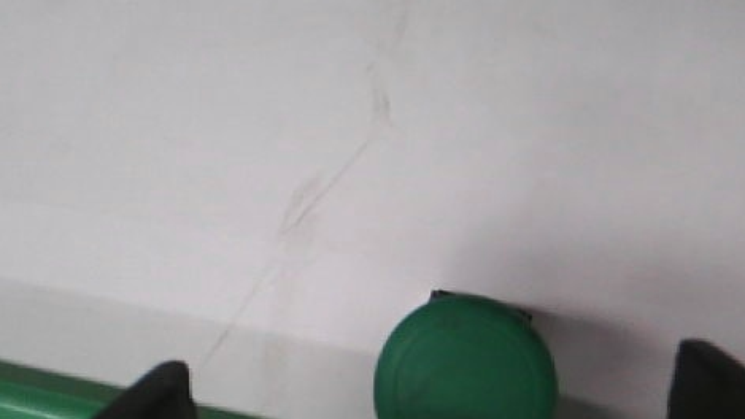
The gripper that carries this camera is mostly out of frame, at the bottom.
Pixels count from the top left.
The separation between the fingertips and the small green mushroom-cap push button measures five centimetres.
